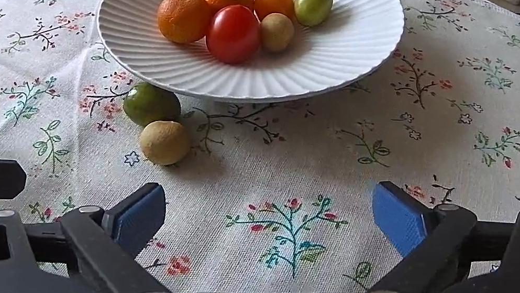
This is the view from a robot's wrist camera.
**Question:** If detections are sorted by top-left-origin y in descending order, which comes first, the red tomato at <233, 34> or the green fruit at <151, 104>?
(a) the green fruit
(b) the red tomato
**Answer:** a

**Question:** Drawing a vertical divider line midway between the green fruit at <151, 104> and the red tomato at <233, 34>, which side of it is the green fruit at <151, 104> on, left or right?
(a) left
(b) right
**Answer:** a

**Question:** From the camera's view, which side of the green fruit at <151, 104> faces away from the red tomato at <233, 34>, left or right, so a sideways reach there won't hit the red tomato at <233, 34>?
(a) right
(b) left
**Answer:** b

**Question:** Which side of the tan fruit at <165, 142> do I nudge, right or left, so it ends up farther from the middle of the image?
(a) left
(b) right
**Answer:** b

**Question:** Which way does the tan fruit at <165, 142> travel if it's shoved outward, away from the photo's middle, left or right?
(a) right
(b) left
**Answer:** b

